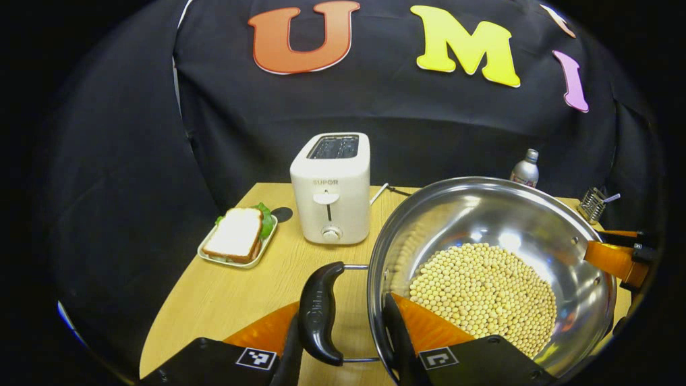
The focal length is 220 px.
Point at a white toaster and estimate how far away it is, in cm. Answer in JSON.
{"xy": [330, 169], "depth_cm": 28.3}
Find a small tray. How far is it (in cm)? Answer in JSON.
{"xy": [264, 243], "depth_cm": 34.4}
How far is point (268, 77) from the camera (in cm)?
43.3
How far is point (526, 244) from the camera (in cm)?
19.0
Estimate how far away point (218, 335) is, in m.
0.20
